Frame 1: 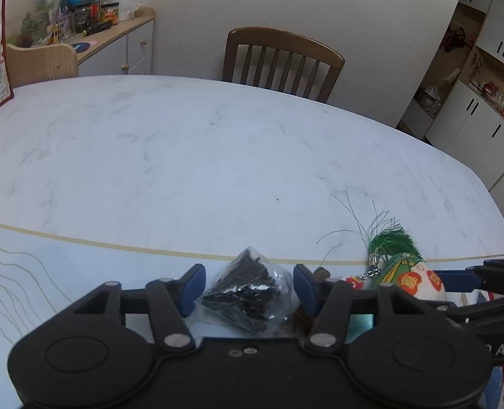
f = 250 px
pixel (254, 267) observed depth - 15 cm
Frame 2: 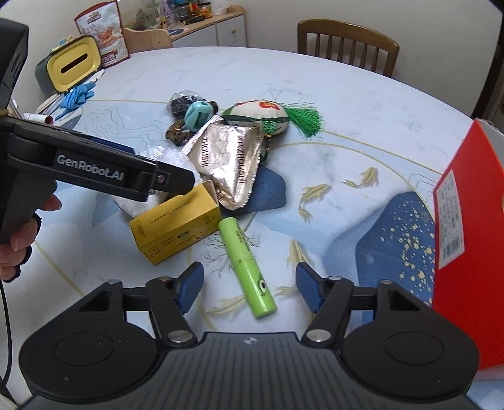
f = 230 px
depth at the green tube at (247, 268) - 16 cm
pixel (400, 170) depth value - 24 cm
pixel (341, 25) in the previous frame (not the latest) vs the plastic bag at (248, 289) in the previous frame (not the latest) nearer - the plastic bag at (248, 289) in the previous frame (not the latest)
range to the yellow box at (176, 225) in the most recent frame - 17 cm
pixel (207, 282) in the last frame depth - 18 cm
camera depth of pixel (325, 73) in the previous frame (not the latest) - 87 cm
